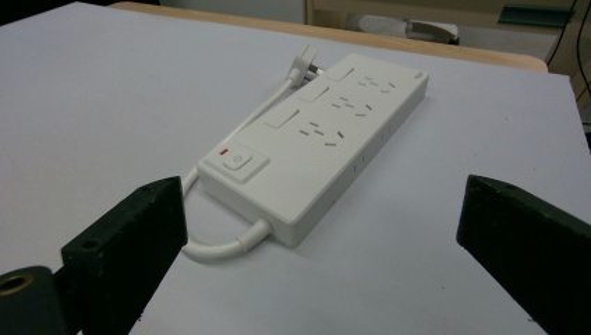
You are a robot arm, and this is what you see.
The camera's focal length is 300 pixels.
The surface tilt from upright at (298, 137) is 89 deg.
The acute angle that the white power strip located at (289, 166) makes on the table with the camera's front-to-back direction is 40 deg.
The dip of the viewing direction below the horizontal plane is 44 deg.
